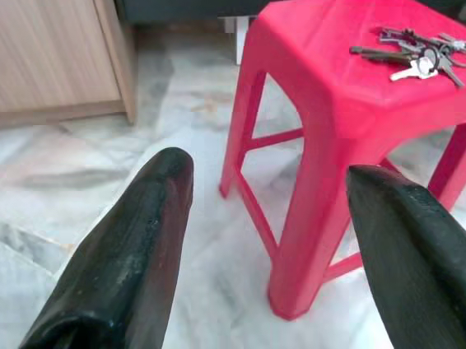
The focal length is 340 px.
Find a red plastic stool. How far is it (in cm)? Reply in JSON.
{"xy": [357, 114], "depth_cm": 33.1}
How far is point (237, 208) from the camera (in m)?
0.766
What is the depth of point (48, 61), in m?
0.766
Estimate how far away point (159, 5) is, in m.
0.893
